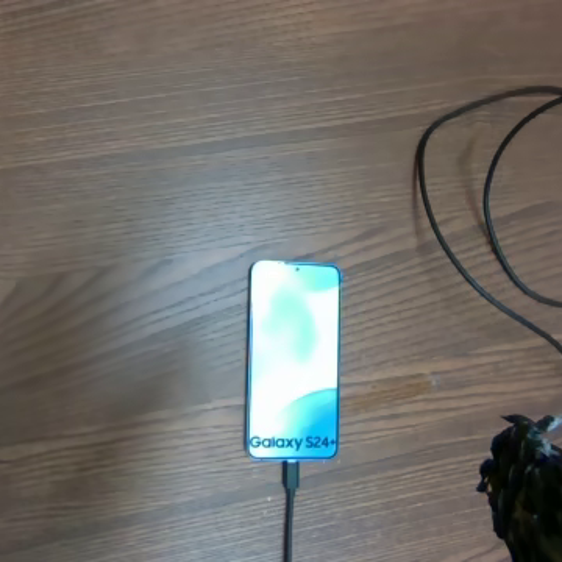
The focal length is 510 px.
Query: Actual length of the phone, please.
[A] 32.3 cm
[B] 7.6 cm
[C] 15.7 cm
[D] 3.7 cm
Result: C
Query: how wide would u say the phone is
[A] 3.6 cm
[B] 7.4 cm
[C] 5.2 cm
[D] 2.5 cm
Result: B
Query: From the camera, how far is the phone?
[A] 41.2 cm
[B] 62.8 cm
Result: A
